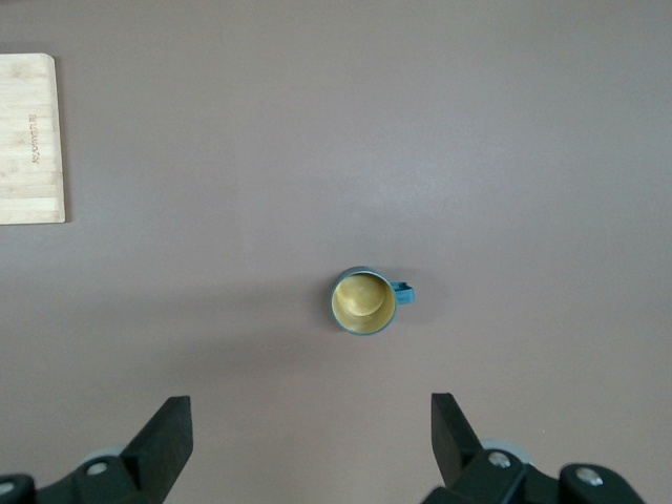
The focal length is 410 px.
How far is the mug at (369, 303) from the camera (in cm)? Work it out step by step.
Physical span ≈ 9.3 cm
Edges: (357, 334), (382, 275)
Apparent span = √((382 − 357)² + (334 − 275)²) = 64 px
Depth = focal length × physical span / apparent span = 410 × 9.3 / 64 = 59.6 cm
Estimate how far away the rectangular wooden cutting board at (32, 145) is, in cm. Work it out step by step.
Physical span ≈ 23.8 cm
Edges: (32, 54), (32, 223)
Apparent span = 223 − 54 = 169 px
Depth = focal length × physical span / apparent span = 410 × 23.8 / 169 = 57.7 cm
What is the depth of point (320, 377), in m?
0.61
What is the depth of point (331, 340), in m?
0.60
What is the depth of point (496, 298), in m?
0.59
